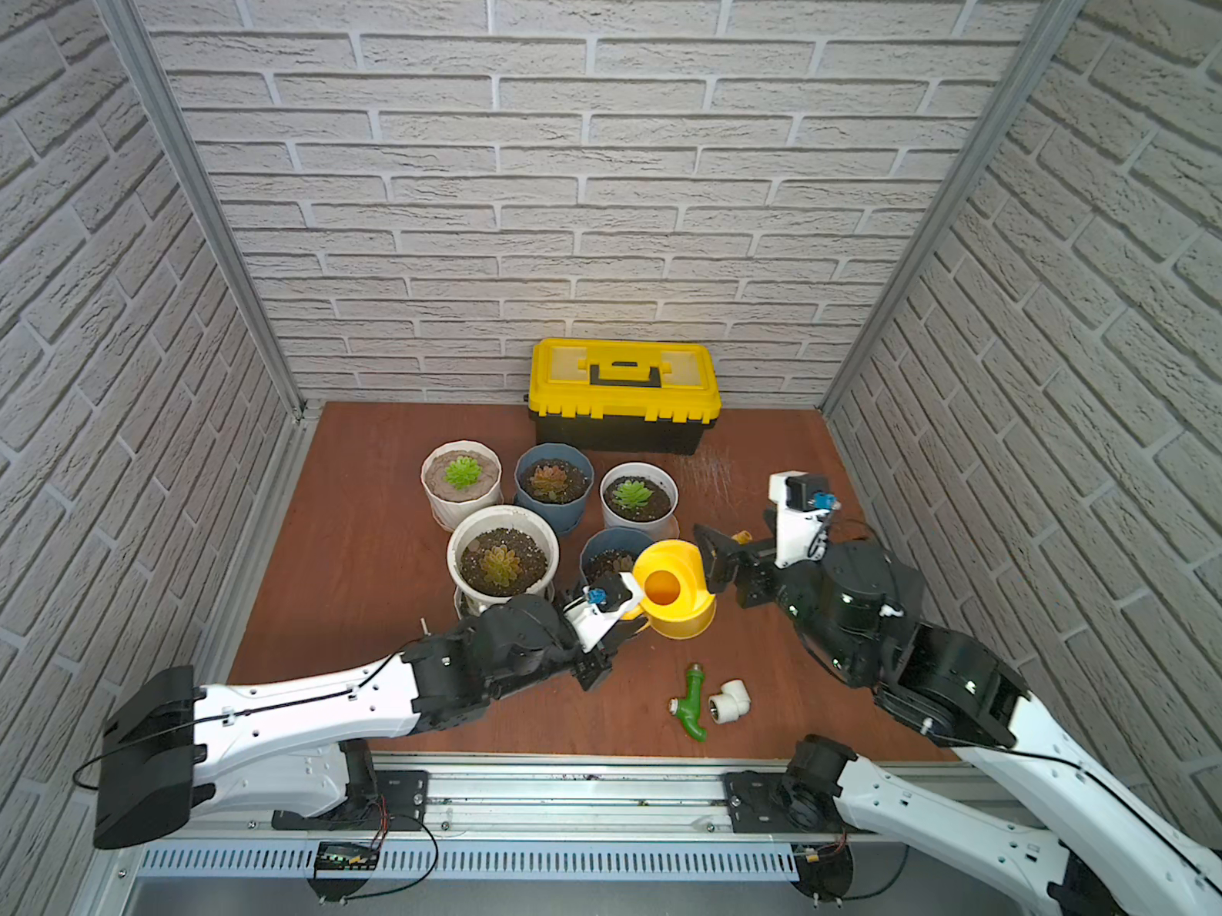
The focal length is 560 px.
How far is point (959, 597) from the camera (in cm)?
88.4
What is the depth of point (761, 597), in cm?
57.1
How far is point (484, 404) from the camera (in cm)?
124.5
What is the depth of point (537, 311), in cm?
108.1
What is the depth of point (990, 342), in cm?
82.5
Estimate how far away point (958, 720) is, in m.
0.428
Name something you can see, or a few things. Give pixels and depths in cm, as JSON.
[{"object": "cream faceted pot clay soil", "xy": [460, 477], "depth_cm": 95.2}, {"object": "yellow black toolbox", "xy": [616, 396], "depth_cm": 101.9}, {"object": "bright green succulent cream pot", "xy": [463, 472], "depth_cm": 95.3}, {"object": "reddish succulent back blue pot", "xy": [548, 480], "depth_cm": 96.6}, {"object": "green succulent small white pot", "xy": [631, 494], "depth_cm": 95.1}]
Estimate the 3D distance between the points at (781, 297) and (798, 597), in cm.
72.3
